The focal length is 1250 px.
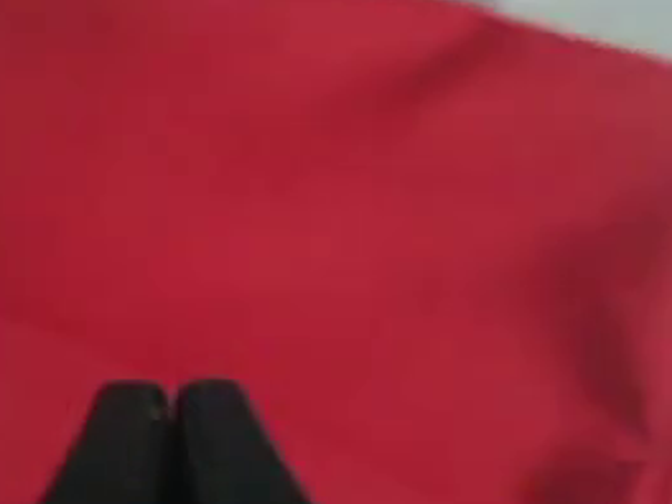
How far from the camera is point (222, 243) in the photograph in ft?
1.121

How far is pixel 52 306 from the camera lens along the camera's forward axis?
1.072 ft

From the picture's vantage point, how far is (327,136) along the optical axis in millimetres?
361

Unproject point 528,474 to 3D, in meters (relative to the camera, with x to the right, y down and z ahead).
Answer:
(0.045, 0.052, 0.315)

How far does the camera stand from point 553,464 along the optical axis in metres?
0.317

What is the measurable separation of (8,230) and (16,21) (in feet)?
0.242

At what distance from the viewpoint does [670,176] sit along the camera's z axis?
0.361 metres

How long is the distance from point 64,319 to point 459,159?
0.391 feet

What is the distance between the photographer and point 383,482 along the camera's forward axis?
31.1cm

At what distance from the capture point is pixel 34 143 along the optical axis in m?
0.350

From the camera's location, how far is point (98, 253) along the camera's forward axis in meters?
0.336

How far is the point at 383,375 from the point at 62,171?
0.345 feet

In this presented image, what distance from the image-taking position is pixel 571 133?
366 mm

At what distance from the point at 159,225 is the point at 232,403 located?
0.767 ft

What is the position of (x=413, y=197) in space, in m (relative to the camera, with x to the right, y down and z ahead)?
(0.021, -0.015, 0.353)

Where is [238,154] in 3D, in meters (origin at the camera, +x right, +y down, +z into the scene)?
(-0.028, -0.028, 0.356)

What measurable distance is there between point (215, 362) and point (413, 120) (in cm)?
9.4

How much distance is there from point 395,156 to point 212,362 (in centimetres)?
8.2
